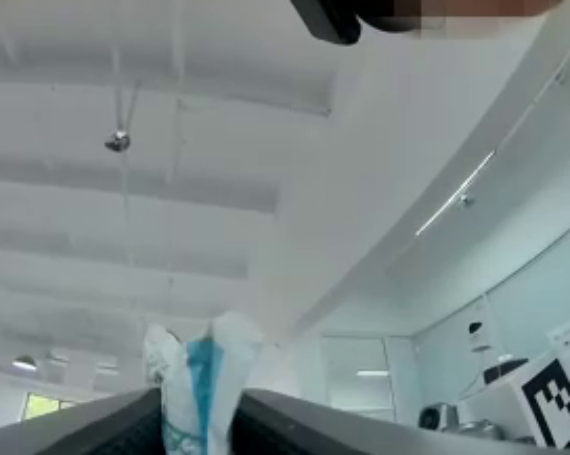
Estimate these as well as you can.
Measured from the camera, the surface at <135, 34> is 2.55 meters away.
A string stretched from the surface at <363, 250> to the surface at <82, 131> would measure 3.38 meters.
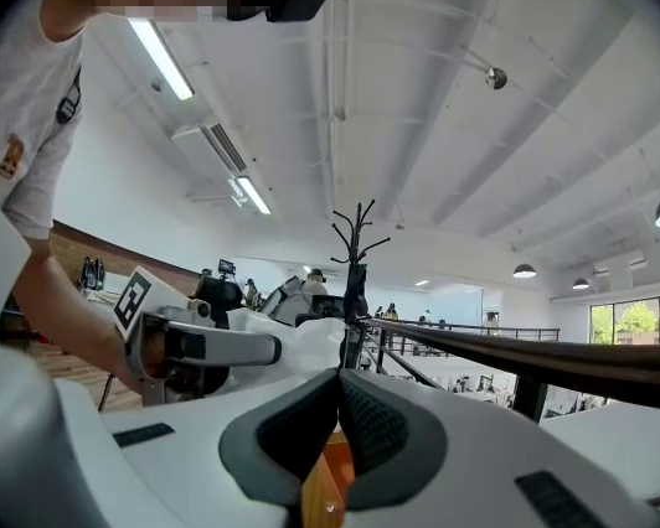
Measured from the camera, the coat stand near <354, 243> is 1.29 meters away.
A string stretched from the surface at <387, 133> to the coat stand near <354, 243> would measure 2.89 meters.
